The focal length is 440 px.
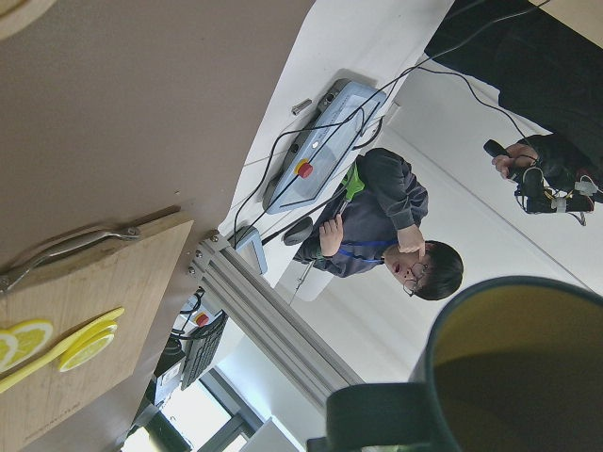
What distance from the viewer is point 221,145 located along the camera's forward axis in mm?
407

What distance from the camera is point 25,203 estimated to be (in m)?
0.278

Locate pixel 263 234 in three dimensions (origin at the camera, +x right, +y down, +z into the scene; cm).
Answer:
(-8.8, 1.2, 99.9)

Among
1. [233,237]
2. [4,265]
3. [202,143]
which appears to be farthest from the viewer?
[233,237]

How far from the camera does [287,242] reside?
1.192 metres

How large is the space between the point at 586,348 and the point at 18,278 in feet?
1.099

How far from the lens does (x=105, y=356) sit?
20.17 inches

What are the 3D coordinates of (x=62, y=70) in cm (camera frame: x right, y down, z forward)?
(-12.7, -8.4, 23.2)

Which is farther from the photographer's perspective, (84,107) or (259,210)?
(259,210)

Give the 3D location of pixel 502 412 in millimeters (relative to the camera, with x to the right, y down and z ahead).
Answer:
(80, 74, 175)

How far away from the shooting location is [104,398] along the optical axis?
66.4 cm

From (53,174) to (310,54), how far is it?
441mm

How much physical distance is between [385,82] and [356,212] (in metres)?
0.610

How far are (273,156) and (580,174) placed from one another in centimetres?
60.3

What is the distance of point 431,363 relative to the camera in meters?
0.121

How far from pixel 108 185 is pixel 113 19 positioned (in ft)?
0.427

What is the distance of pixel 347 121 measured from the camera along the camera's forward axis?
0.775 meters

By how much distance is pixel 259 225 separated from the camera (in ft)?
3.098

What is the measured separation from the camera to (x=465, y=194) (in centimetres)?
228.5

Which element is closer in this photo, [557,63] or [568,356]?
[568,356]

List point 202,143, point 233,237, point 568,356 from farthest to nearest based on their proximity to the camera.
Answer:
point 233,237, point 202,143, point 568,356

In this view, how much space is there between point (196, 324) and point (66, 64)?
849mm

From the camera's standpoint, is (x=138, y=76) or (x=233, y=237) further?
(x=233, y=237)
